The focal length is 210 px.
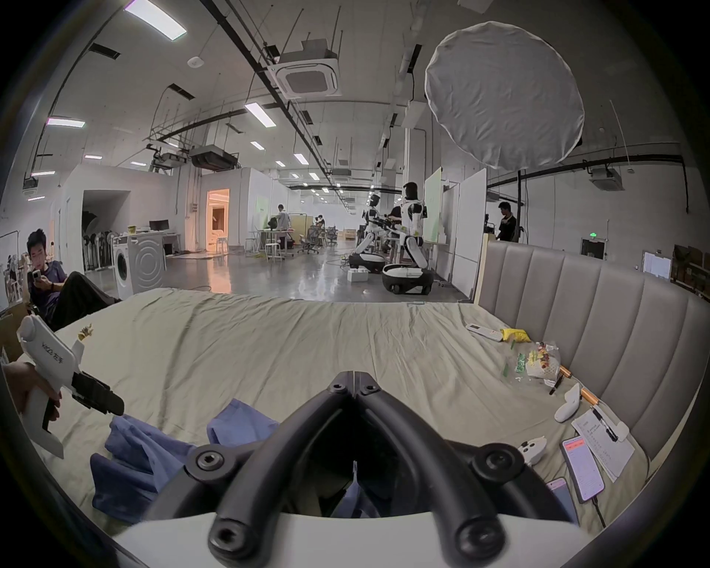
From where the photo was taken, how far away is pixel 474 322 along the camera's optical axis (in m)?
0.783

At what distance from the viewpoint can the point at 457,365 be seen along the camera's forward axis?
50.7 centimetres

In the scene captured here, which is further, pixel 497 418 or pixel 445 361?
pixel 445 361

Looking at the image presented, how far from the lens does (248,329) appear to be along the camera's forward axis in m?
0.647

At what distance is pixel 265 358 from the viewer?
505mm

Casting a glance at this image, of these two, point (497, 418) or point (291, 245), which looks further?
point (291, 245)

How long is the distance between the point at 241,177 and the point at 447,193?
6436 millimetres

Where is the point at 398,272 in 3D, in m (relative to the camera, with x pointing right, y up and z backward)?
(0.580, 0.160, -2.801)

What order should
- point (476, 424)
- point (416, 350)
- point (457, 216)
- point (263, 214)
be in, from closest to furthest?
point (476, 424) < point (416, 350) < point (457, 216) < point (263, 214)

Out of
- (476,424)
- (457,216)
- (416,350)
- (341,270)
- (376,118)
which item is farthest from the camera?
(376,118)

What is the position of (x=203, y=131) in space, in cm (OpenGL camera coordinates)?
(-516.1, 520.8, -462.3)

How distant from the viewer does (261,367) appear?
46.6 cm

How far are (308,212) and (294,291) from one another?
4951 mm

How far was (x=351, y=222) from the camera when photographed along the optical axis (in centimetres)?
712.7

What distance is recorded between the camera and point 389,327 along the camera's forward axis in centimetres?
74.1

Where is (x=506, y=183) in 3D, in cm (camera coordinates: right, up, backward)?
(600.0, 403.1, -630.7)

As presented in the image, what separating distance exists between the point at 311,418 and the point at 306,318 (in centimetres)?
73.0

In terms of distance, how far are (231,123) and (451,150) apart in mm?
7341

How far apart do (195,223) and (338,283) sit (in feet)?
21.042

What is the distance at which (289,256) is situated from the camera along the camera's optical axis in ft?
18.691

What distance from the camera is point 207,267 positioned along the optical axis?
13.555 ft

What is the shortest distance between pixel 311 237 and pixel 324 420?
22.099 feet
